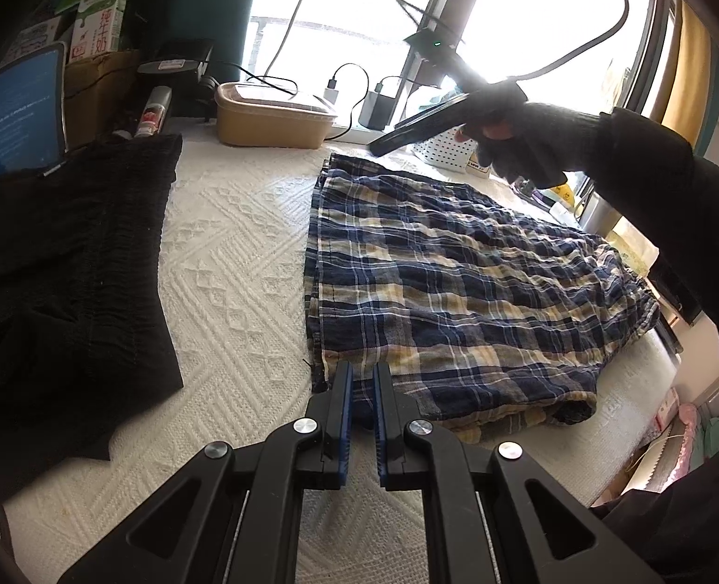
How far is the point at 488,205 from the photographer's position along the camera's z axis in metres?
0.32

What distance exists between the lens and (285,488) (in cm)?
5.3

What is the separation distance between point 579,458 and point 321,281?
20.6cm

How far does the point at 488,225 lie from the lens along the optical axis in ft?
0.90

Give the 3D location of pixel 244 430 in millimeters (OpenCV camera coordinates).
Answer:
(-47, 56, 101)

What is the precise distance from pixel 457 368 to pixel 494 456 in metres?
0.07

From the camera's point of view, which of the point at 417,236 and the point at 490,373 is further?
the point at 417,236

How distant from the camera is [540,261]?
0.835 ft

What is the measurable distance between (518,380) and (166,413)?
0.17m

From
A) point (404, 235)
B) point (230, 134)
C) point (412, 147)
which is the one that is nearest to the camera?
point (404, 235)

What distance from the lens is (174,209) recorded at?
183 millimetres

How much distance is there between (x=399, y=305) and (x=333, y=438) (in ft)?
0.32

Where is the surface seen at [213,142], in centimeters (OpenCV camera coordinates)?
(-18.1, -18.7, 29.2)

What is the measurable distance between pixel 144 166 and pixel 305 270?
0.470 ft

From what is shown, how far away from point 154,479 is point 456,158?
555mm

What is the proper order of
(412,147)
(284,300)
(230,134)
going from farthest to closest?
(412,147), (230,134), (284,300)

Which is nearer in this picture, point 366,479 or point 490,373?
point 366,479

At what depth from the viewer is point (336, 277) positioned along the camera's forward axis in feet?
0.54

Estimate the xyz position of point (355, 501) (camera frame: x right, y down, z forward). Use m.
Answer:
(-0.002, 0.082, 0.092)

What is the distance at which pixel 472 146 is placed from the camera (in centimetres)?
44.5

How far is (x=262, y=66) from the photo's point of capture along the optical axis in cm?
35.2

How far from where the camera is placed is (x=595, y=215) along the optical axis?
1.434 feet

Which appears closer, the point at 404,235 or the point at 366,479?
the point at 366,479
